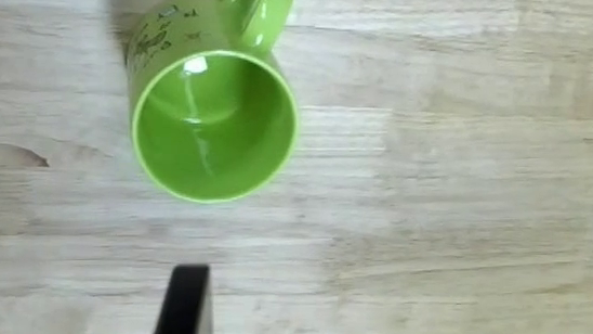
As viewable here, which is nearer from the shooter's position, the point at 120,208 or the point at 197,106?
the point at 197,106

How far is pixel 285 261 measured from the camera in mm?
571

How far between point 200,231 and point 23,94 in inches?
5.87

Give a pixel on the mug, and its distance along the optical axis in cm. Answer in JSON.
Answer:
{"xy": [211, 99], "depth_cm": 48.1}

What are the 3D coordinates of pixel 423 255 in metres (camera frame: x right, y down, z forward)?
(0.095, 0.066, 0.594)

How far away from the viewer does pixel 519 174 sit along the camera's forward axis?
1.886 feet

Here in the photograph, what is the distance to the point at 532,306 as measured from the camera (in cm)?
64.5

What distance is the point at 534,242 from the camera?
2.002 ft

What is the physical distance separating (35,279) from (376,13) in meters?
0.287

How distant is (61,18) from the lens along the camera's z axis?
0.453 metres

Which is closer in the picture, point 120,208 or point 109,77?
point 109,77

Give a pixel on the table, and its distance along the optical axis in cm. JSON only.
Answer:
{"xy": [501, 79], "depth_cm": 53.3}

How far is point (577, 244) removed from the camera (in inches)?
24.45

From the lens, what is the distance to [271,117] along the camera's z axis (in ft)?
1.460

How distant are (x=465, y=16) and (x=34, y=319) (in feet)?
1.169

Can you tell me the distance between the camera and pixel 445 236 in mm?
590

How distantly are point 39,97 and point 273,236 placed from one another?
0.608ft

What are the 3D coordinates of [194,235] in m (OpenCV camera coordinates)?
(-0.071, 0.048, 0.543)

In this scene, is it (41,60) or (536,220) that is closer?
(41,60)
